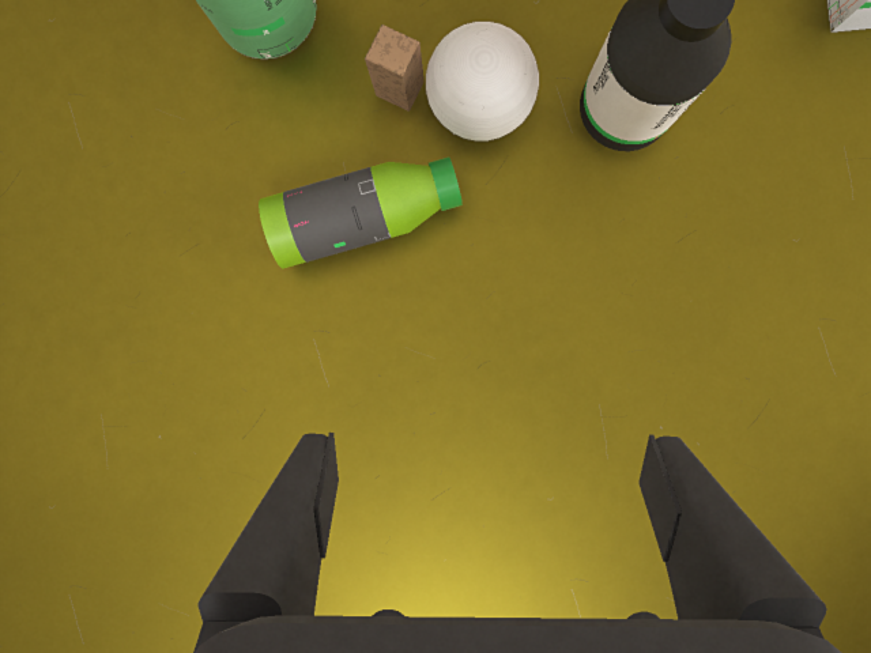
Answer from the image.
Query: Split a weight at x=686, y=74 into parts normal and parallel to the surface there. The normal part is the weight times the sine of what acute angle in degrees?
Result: 31 degrees
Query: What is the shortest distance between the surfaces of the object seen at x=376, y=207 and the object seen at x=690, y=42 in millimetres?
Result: 90 mm
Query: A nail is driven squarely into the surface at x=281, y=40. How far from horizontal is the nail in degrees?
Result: 0 degrees
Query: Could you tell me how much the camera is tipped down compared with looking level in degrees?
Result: 87 degrees
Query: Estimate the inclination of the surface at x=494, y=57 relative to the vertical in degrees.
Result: 80 degrees
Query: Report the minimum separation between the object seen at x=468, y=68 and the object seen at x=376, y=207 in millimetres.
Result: 14 mm
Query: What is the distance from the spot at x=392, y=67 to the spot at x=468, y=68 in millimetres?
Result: 43 mm
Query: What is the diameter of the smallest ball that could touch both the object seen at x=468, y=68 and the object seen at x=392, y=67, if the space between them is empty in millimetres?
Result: 5 mm
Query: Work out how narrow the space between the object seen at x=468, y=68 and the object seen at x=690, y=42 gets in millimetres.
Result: 30 mm
